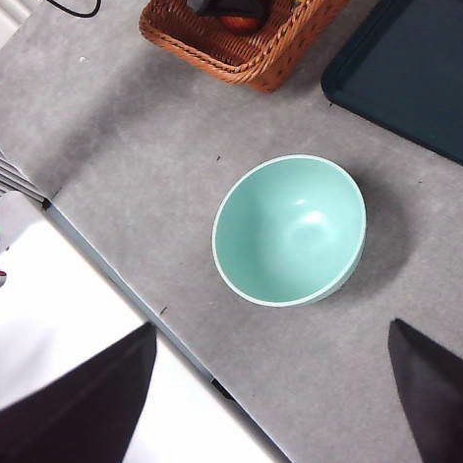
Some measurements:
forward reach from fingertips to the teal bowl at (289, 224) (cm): 25
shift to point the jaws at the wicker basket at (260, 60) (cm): 1 to the left / 7 up
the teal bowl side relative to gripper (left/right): right
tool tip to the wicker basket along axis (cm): 31
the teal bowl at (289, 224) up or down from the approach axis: down
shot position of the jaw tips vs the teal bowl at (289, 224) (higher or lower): lower
